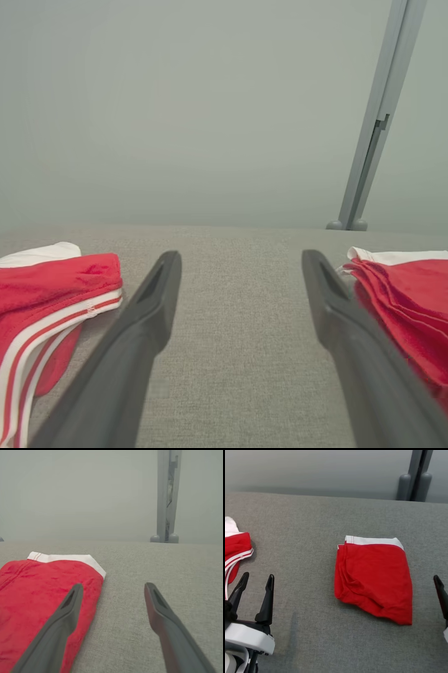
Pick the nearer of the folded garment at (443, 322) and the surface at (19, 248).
The folded garment at (443, 322).
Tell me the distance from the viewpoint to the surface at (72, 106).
642mm.
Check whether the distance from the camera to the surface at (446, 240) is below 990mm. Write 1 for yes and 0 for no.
1
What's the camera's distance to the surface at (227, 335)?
263mm.
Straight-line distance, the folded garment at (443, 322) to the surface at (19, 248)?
459mm.
